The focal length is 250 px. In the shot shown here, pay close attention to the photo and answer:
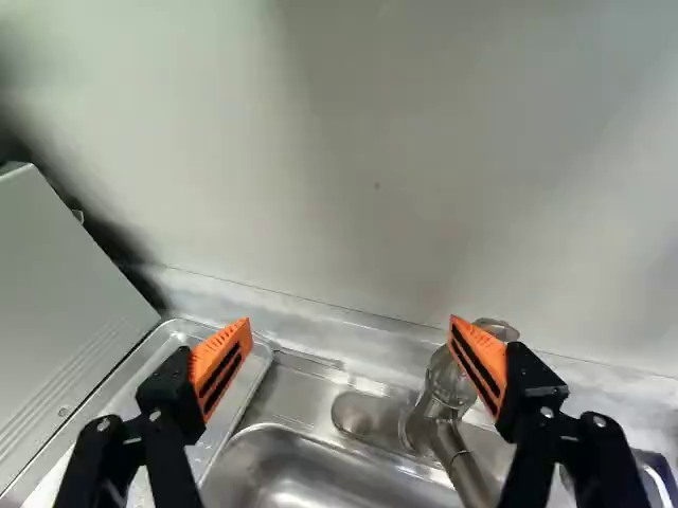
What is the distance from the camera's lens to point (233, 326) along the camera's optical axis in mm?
159

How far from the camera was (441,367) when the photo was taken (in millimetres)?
222

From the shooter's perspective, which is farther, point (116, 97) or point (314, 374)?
point (314, 374)

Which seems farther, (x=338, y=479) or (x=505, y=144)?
(x=338, y=479)

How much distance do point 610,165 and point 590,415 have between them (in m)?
0.175

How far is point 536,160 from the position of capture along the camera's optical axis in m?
0.186

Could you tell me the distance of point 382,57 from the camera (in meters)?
0.173

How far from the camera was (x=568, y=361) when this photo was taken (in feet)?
1.011

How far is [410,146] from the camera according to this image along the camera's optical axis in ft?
0.676

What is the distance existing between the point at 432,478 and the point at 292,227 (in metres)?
0.349

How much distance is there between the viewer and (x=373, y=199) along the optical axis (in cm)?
24.8

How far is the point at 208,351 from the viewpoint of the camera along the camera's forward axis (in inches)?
5.31

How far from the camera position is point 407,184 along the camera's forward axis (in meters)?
0.228

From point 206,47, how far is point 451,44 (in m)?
0.190

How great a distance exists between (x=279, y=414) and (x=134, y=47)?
0.447 metres

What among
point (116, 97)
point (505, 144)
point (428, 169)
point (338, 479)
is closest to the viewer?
point (505, 144)

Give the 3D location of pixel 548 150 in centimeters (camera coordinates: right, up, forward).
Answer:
(14.5, 8.4, 18.0)

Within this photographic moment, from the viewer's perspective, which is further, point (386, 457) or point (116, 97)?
point (386, 457)

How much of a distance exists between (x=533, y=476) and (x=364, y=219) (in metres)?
0.224

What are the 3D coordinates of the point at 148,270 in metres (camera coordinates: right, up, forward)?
(-0.371, -0.010, 0.458)

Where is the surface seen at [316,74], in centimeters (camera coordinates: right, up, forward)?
(-2.6, 14.6, 19.1)

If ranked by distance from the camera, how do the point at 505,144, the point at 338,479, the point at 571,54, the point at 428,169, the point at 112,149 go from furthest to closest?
1. the point at 338,479
2. the point at 112,149
3. the point at 428,169
4. the point at 505,144
5. the point at 571,54

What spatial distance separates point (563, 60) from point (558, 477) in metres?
0.430
